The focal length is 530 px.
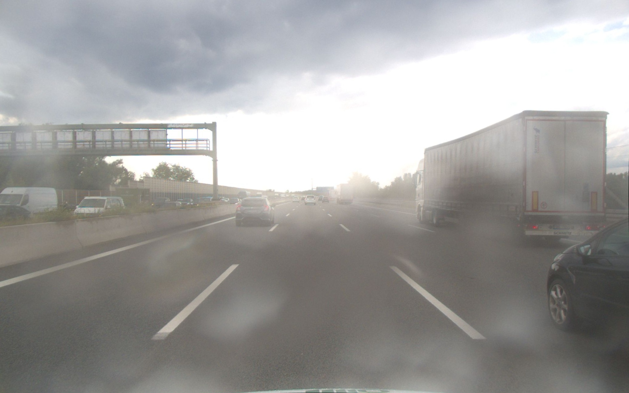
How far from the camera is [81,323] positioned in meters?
6.45

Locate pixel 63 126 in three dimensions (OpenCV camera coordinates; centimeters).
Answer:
(-2471, -613, 5103)

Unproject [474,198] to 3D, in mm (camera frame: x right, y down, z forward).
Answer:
(6127, 198, 20986)

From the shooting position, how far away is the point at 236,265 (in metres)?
11.8

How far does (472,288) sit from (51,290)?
6.92 meters

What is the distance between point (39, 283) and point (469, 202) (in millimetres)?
16499

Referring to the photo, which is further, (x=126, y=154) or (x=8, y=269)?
(x=126, y=154)

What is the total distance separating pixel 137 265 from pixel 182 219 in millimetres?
15979

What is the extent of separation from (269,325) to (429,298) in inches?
110

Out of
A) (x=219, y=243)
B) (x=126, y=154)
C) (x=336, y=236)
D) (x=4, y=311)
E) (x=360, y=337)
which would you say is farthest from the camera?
(x=126, y=154)

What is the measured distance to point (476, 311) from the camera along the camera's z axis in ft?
23.2

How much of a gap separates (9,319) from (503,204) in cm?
1500

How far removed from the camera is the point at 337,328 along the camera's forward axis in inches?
244

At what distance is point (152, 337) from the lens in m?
5.79

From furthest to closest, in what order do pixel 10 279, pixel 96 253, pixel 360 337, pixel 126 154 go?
1. pixel 126 154
2. pixel 96 253
3. pixel 10 279
4. pixel 360 337

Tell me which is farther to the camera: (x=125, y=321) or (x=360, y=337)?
(x=125, y=321)

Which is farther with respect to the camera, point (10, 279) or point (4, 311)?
point (10, 279)

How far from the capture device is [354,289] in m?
8.52

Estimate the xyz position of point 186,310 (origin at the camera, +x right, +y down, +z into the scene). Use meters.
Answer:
(-1.78, 1.50, 7.07)

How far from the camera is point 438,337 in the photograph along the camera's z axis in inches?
227

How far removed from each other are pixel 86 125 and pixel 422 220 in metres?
35.9

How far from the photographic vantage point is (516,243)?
1727 cm

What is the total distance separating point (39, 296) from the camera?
809cm
